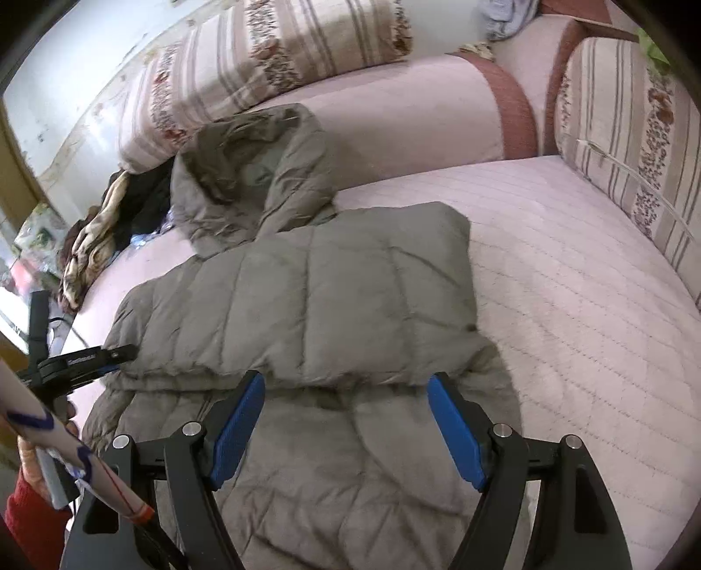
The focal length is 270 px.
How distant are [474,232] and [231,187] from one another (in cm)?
38.4

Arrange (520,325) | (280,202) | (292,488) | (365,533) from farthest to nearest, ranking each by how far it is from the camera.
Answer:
(280,202) > (520,325) > (292,488) > (365,533)

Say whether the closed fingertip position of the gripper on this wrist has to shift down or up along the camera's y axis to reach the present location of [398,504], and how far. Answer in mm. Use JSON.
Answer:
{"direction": "down", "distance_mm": 85}

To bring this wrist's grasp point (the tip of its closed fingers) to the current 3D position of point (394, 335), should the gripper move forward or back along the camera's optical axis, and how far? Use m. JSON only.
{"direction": "forward", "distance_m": 0.050}

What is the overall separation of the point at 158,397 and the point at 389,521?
0.878ft

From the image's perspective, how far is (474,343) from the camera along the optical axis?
17.1 cm

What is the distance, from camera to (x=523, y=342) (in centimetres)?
20.0

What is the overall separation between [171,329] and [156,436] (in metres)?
0.118

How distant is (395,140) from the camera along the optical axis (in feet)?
1.384

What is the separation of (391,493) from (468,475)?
9.6 centimetres

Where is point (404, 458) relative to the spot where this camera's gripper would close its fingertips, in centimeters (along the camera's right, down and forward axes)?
(3.6, 6.3, 1.8)

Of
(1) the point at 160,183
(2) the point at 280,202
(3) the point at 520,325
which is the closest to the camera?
(3) the point at 520,325

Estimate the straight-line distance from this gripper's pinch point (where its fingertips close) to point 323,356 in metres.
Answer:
0.051

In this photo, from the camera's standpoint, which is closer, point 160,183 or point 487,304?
point 487,304

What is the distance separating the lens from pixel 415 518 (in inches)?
4.59

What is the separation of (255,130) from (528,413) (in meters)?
0.522

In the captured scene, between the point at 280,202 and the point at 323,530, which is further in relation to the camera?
the point at 280,202

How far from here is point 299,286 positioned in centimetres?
21.4

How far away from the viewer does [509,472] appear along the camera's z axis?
0.051 meters

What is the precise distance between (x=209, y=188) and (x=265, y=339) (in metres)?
0.332

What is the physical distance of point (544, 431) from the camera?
0.148m

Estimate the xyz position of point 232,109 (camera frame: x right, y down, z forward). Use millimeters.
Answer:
(-242, -410, 432)

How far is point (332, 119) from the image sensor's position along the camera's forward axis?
409 millimetres

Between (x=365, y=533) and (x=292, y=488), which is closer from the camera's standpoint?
(x=365, y=533)

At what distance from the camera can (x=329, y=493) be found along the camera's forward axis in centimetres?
14.2

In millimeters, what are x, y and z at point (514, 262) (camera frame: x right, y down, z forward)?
(187, -43, 256)

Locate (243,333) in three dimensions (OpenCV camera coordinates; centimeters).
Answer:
(-7.9, 2.5, 19.8)
